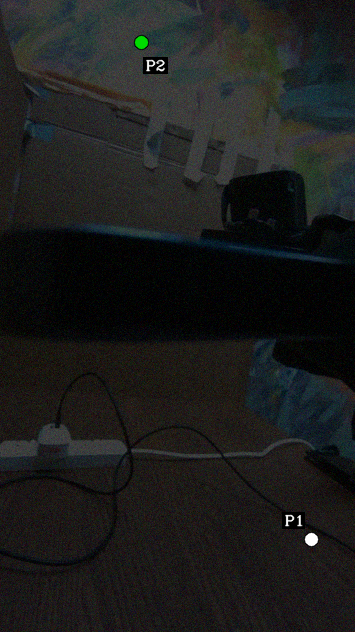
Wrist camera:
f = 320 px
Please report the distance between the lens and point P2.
96.6 centimeters
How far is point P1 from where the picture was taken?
43.6 centimeters
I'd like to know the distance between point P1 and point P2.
128.8 centimeters
